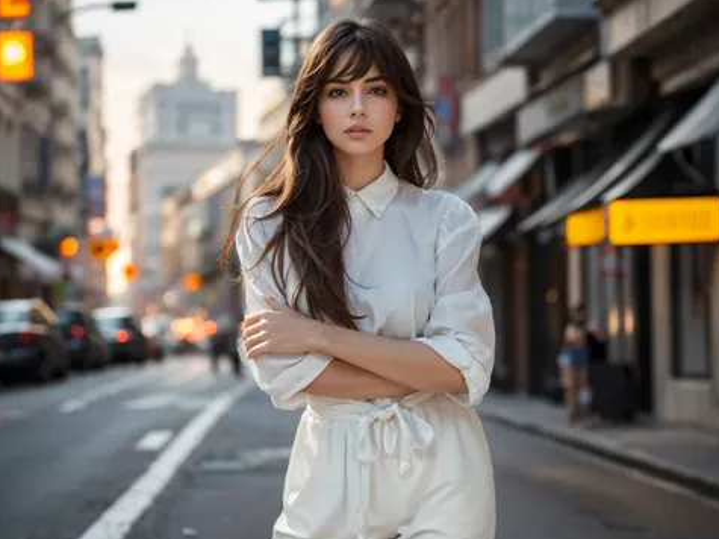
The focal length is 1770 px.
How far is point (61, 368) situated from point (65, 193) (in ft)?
114

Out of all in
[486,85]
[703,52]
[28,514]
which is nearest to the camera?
[28,514]

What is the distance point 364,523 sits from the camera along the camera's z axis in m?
3.51

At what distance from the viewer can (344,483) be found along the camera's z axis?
3548 millimetres

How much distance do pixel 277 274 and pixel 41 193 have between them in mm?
60400

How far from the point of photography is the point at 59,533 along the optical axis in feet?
36.7

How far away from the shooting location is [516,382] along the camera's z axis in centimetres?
3358

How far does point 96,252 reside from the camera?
2870 inches

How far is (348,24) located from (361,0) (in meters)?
43.1

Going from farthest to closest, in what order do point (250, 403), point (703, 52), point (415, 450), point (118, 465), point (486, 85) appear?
point (486, 85)
point (250, 403)
point (703, 52)
point (118, 465)
point (415, 450)

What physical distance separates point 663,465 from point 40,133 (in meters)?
50.2

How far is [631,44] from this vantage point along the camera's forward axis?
22675 millimetres

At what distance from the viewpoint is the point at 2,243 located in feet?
166

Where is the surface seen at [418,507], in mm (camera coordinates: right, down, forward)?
(118, 476, 3534)

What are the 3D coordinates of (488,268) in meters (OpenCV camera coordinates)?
(2.70, -0.02, 37.18)

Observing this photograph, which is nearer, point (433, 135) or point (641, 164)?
point (433, 135)

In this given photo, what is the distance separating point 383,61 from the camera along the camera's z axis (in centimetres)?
367

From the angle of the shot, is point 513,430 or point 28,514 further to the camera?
point 513,430

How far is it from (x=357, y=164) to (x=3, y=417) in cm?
2183

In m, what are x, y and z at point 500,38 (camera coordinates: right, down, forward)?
(2.34, -3.84, 29.48)

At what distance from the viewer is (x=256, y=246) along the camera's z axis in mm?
3723

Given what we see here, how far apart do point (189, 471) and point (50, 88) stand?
54922 mm
